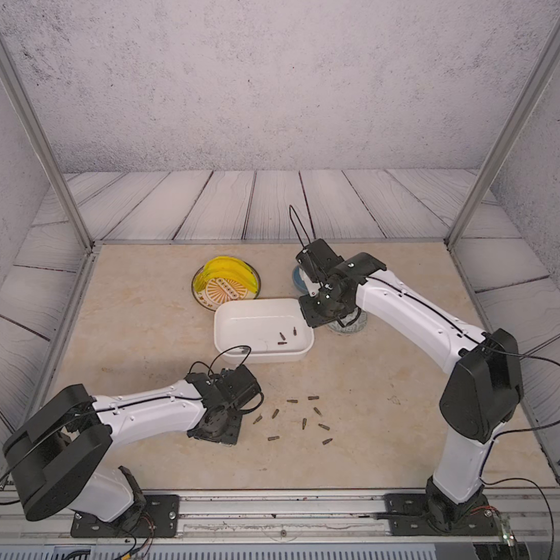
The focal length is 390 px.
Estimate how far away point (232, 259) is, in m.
1.104
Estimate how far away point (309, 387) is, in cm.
92.3
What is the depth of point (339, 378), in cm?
93.5
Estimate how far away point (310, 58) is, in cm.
86.1
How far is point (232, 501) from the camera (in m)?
0.773
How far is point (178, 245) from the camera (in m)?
1.252
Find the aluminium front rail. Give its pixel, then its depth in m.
(552, 519), 0.715 m
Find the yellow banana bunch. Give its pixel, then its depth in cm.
(221, 266), 109.3 cm
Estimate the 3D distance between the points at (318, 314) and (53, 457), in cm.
51.4
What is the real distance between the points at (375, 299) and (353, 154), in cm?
59.2
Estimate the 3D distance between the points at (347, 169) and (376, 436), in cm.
68.9
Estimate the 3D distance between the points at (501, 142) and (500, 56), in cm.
21.7
